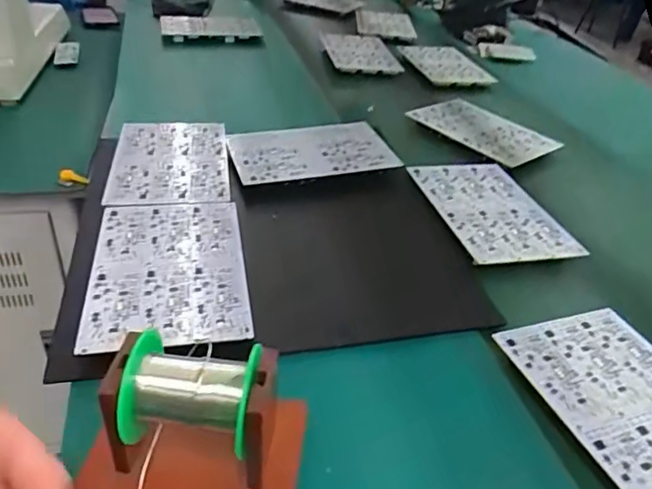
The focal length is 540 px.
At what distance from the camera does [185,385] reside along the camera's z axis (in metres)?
0.33

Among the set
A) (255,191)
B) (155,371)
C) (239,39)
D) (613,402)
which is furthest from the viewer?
(239,39)

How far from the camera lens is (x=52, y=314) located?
85.3 centimetres

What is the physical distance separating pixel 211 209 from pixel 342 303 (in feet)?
0.65

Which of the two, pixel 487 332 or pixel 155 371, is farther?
pixel 487 332

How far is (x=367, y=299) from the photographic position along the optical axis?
0.67 m

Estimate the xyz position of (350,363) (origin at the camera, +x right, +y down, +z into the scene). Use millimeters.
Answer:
(21, 100, 452)

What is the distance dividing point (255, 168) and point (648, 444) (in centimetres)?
48.9

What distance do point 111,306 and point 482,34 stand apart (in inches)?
41.88

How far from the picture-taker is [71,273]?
2.646 ft

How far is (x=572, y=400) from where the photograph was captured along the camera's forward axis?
1.379 feet

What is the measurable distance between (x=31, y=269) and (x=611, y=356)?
76.2 centimetres

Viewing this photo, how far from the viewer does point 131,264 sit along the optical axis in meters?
0.50

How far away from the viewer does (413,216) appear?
25.47 inches

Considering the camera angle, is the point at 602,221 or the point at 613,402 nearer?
the point at 613,402

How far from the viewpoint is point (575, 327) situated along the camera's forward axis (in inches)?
19.16

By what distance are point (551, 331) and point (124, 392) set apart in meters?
0.36

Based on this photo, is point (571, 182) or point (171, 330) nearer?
point (171, 330)

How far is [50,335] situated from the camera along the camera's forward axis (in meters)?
0.87

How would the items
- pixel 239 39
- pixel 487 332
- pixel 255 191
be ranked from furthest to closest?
pixel 239 39 → pixel 255 191 → pixel 487 332

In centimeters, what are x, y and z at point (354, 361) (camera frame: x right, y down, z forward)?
(2.4, 9.8, 45.4)

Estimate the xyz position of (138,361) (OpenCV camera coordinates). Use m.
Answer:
(-0.114, 0.071, 0.327)

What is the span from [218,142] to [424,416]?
44.1 centimetres
